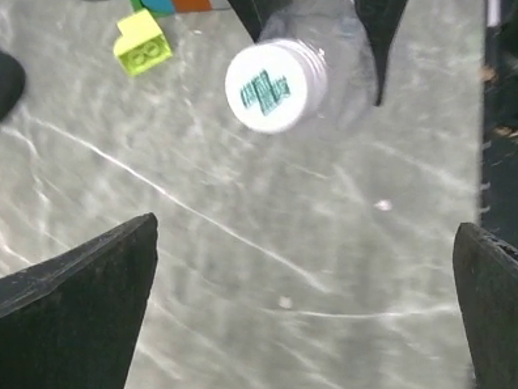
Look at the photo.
If a grasp were aimed at the exact centre of this view, on which side of the yellow-green block at (141, 47) would the gripper close, left or right? right
Sweeping your eyes across the image from left to right, which do you reach first, the white cap at (276, 77) or the yellow-green block at (141, 47)? the yellow-green block
